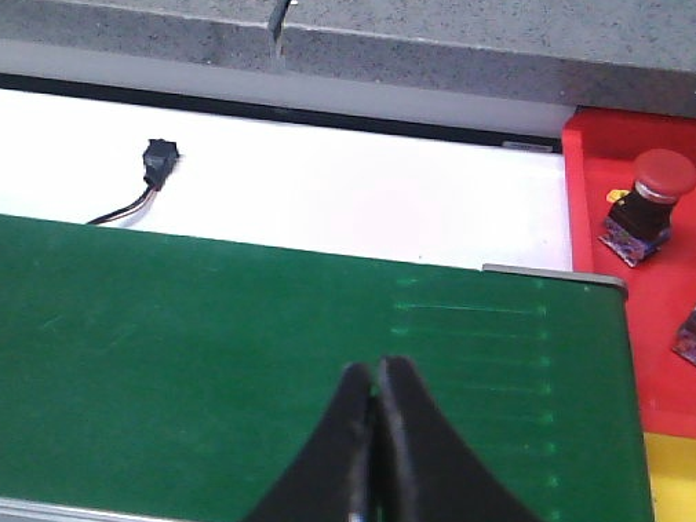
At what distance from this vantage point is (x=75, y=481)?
0.301 m

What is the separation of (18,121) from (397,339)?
0.368 m

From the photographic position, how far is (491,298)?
14.10 inches

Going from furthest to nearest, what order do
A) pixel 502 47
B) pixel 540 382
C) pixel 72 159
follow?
pixel 72 159 > pixel 502 47 > pixel 540 382

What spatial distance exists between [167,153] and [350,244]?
0.500ft

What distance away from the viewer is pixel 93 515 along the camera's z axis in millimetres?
296

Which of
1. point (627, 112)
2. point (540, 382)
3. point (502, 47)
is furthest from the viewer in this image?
point (627, 112)

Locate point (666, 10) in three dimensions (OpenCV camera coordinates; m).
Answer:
(0.229, -0.181, 0.478)

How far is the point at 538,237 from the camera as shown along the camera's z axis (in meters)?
0.473

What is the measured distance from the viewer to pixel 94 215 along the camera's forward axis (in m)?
0.479

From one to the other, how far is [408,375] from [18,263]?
31.9 centimetres

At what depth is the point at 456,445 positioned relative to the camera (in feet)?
0.280

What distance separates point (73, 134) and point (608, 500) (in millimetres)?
444

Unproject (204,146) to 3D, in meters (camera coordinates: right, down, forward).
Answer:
(-0.110, -0.088, 0.521)

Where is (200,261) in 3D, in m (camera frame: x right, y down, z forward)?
(-0.079, 0.000, 0.369)

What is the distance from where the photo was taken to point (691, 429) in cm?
35.6

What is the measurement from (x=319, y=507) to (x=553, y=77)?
434 millimetres

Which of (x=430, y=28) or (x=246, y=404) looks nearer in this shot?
(x=246, y=404)

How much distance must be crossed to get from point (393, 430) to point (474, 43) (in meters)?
0.405

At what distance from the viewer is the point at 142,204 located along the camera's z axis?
483 millimetres

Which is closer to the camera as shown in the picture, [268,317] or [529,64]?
[268,317]

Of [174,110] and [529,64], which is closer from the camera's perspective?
[529,64]

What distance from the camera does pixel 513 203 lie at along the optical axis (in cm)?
49.1
